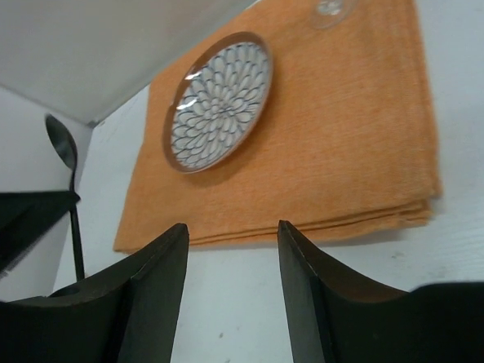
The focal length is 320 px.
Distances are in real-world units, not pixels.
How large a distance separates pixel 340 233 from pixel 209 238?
0.157 meters

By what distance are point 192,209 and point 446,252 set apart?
289mm

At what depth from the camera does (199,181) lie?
1.451 ft

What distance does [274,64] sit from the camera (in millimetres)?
415

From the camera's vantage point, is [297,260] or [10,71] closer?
[297,260]

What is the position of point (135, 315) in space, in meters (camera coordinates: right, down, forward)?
(-0.026, 0.033, 0.078)

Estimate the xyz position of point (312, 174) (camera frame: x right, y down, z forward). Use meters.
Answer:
(0.068, -0.007, 0.312)

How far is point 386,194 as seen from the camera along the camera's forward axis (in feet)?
0.799

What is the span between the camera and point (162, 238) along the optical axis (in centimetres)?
12.2

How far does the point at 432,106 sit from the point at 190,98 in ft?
1.111

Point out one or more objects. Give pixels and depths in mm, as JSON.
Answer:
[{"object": "held spoon", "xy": [64, 145], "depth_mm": 282}, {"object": "plate", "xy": [220, 100], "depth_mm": 463}]

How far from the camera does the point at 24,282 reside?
2.365 ft

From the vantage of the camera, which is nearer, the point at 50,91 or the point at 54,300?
the point at 54,300

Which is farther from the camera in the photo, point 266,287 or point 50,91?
point 50,91

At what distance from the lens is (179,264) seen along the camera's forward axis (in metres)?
0.128

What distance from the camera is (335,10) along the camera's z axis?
0.370m

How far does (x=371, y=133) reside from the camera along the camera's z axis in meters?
0.280

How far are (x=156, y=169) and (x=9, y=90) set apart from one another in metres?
0.549
